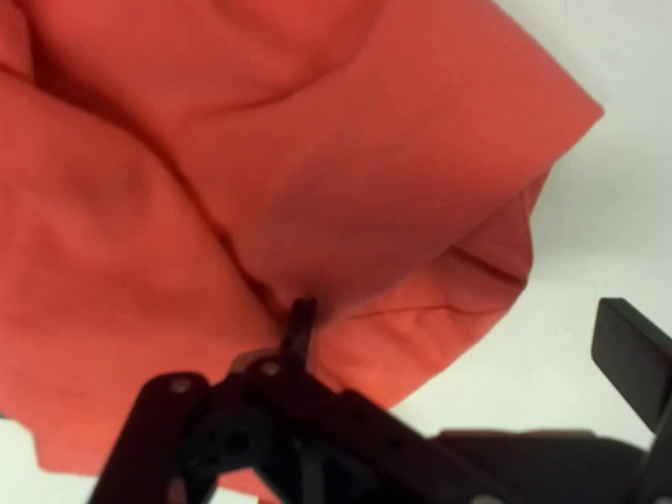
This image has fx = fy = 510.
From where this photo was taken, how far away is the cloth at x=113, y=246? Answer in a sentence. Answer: The camera sees the cloth at x=113, y=246 at a depth of 6.0 inches.
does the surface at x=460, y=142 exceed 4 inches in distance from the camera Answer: yes
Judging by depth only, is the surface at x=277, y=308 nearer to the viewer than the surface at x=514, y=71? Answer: no
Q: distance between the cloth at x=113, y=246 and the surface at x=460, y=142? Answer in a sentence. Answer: Measured point to point, the cloth at x=113, y=246 and the surface at x=460, y=142 are 4.1 inches apart.
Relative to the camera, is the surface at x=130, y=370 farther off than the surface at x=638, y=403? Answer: yes
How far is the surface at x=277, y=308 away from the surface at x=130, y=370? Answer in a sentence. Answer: The distance of the surface at x=277, y=308 from the surface at x=130, y=370 is about 1.9 inches.
